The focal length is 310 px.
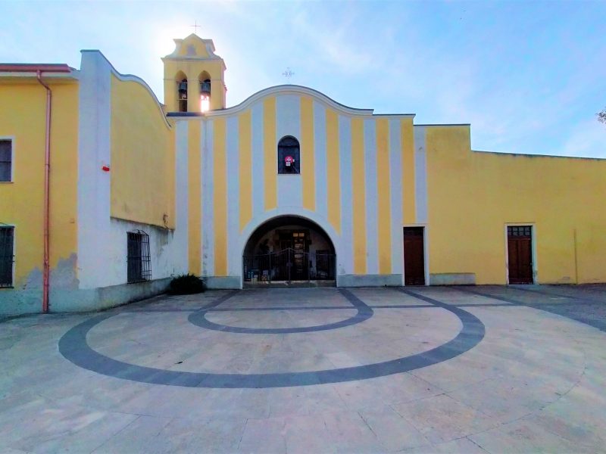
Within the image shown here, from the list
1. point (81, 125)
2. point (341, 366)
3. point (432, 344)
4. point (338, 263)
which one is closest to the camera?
point (341, 366)

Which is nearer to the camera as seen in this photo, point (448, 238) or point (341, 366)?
point (341, 366)

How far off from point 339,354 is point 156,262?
8756 millimetres

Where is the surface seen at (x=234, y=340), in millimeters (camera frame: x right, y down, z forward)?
(-1244, 2069, 5672)

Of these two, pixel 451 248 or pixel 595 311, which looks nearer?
pixel 595 311

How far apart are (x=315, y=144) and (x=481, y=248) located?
329 inches

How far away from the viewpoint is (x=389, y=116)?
1342 centimetres

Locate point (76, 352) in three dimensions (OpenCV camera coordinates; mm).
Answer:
(-3720, 2056, 5125)

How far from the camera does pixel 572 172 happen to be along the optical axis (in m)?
13.7

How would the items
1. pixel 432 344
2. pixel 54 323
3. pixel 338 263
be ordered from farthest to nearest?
1. pixel 338 263
2. pixel 54 323
3. pixel 432 344

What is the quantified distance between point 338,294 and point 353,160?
5.77 meters

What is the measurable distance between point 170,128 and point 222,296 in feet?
24.3

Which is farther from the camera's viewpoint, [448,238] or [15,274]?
[448,238]

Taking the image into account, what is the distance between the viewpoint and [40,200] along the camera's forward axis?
329 inches

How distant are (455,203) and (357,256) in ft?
15.8

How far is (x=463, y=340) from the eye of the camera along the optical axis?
5.55 metres

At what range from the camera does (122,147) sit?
30.8ft

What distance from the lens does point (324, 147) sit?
526 inches

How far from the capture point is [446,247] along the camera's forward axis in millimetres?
13289

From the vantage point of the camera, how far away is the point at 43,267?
8164mm

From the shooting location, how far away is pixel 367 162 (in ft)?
43.8

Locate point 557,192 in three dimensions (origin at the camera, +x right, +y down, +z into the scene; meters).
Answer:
(11.14, -1.51, 13.66)

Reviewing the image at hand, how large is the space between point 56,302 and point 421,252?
12.7 metres
